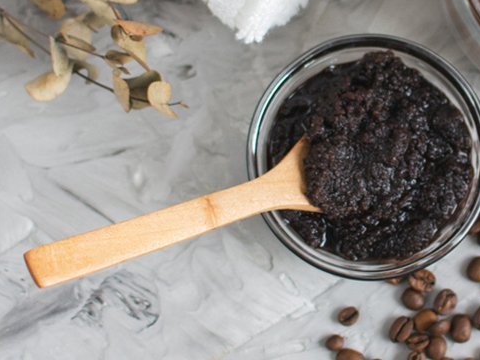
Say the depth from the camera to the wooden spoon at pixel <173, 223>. 45.6 cm.
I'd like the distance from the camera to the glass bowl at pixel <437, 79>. 51.0 cm.
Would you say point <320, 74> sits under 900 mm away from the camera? Yes.
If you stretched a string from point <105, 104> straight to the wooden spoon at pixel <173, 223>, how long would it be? 8.6 cm.
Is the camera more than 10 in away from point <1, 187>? Yes.
